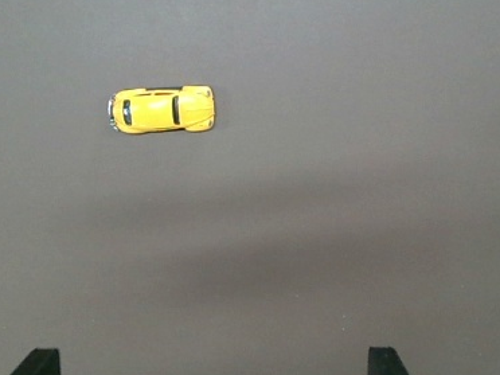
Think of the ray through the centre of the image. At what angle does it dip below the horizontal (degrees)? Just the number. 77
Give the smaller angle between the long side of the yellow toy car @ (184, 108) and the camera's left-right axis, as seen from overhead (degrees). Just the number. 1
